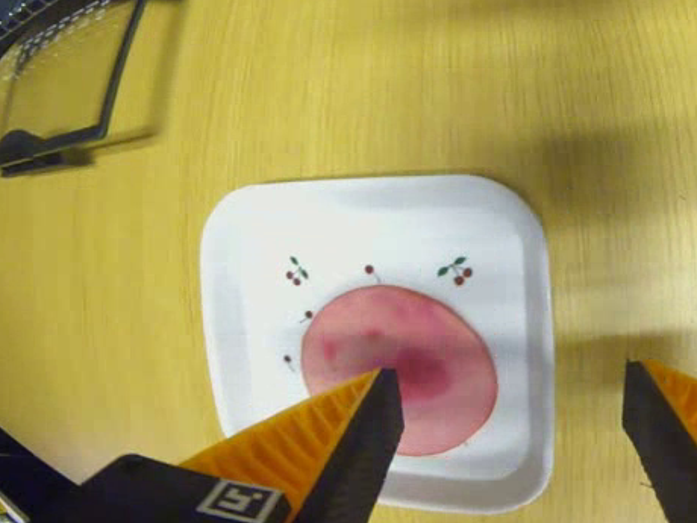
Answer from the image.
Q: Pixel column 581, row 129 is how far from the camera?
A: 174 mm
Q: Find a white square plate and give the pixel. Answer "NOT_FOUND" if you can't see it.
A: column 373, row 229
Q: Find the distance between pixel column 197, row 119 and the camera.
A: 260 mm
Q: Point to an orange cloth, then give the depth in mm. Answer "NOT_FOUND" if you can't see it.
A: NOT_FOUND
